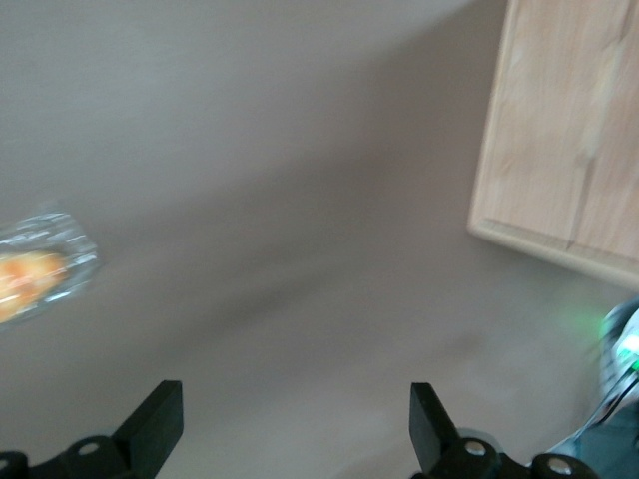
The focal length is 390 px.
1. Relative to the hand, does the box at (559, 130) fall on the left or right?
Hmm, right.
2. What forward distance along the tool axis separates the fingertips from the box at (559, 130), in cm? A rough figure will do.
Close to 30 cm.
